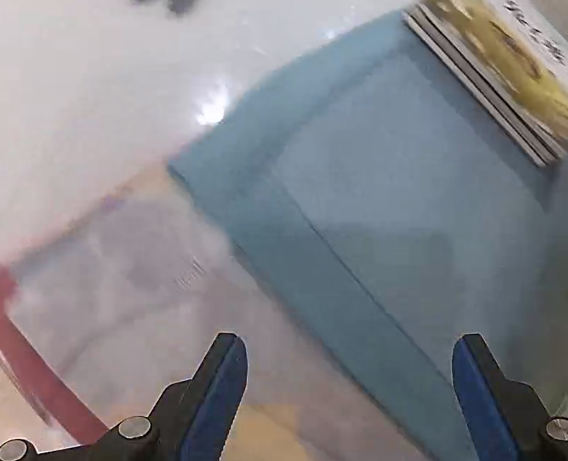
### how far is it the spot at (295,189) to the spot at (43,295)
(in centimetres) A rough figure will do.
13

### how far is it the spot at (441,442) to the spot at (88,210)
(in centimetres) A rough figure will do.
21

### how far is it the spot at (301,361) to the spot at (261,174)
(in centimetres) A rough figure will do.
9

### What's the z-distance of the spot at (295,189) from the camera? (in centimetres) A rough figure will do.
22

